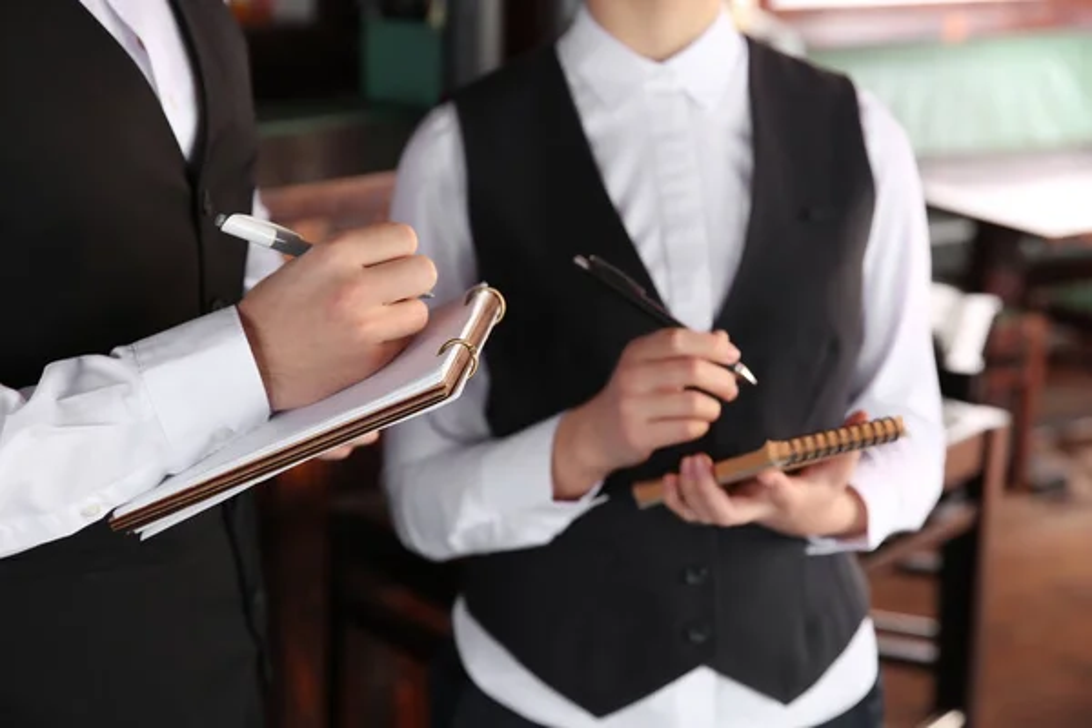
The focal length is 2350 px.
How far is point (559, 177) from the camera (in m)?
1.762
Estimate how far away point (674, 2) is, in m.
1.746
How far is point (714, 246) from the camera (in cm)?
176.9
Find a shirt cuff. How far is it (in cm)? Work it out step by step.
Pixel: (202, 384)
Endpoints: (201, 319), (204, 455)
Apparent size = √((204 − 201)² + (455 − 319)²) = 136 px
Physical size ≈ 8.5 cm
Depth = focal length × physical size ÷ apparent size = 2350 × 8.5 ÷ 136 = 146.9 cm
